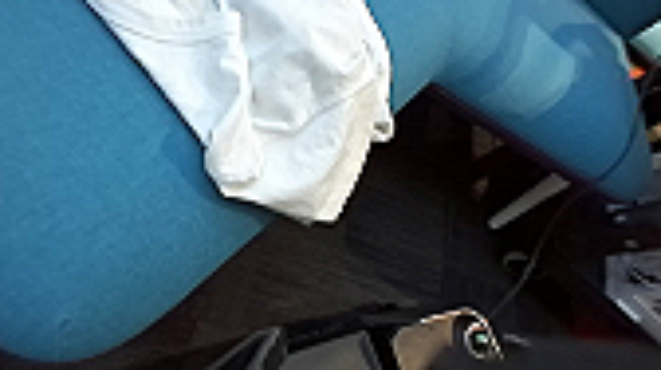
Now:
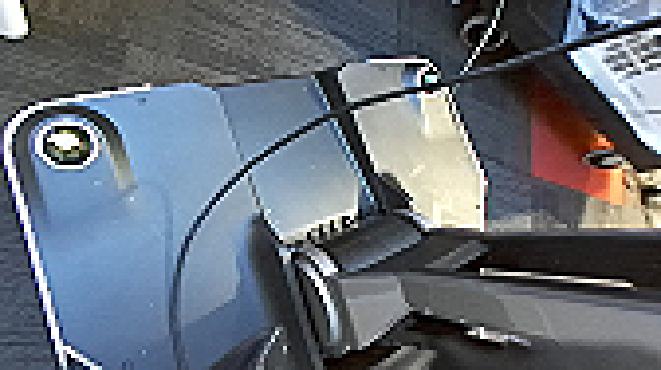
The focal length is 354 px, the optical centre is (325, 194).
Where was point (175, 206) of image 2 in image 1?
out of view
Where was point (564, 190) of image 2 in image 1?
out of view
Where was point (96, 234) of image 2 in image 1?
out of view
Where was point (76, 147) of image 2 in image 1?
out of view
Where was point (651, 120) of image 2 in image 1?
out of view
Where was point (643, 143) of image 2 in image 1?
out of view
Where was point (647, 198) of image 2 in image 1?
out of view
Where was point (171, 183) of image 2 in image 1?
out of view
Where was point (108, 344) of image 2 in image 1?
out of view
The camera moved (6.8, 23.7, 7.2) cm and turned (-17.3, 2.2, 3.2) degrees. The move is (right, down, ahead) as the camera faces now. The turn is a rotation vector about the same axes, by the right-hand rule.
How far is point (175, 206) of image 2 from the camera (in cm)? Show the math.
Match in image 1: out of view, so can't triangulate
Estimated depth: about 39.9 cm
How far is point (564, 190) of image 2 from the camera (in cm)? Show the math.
Match in image 1: out of view, so can't triangulate
Estimated depth: about 127.4 cm
